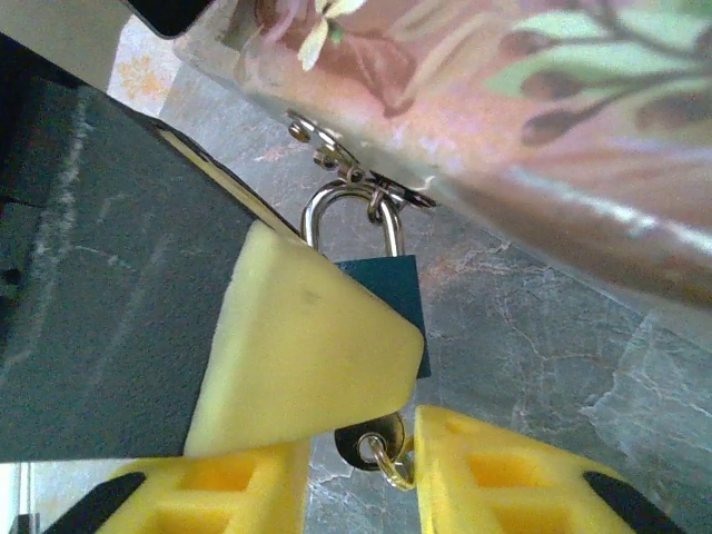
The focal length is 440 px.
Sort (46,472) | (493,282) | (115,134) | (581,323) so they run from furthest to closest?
(46,472) > (493,282) > (581,323) > (115,134)

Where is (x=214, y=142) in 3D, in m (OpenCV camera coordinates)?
(-0.123, -0.101, 0.365)

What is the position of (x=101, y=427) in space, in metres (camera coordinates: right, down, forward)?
(-0.037, 0.024, 0.062)

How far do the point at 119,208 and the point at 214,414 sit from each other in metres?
0.032

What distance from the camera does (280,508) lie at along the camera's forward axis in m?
0.066

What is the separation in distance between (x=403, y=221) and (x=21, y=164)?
0.124 metres

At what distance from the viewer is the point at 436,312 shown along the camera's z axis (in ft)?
0.470

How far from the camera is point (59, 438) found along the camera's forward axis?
0.062 metres

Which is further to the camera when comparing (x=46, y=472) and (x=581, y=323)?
(x=46, y=472)

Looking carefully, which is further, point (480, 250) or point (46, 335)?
point (480, 250)

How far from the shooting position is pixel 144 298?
6.2 cm

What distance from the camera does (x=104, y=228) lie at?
6.1 cm

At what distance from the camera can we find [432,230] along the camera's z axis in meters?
0.155

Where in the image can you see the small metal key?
[366, 442]

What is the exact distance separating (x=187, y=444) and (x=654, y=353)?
0.097m

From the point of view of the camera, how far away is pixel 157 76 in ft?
1.958

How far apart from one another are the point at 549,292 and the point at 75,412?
10.9 centimetres

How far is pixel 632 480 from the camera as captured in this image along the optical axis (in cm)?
9.2
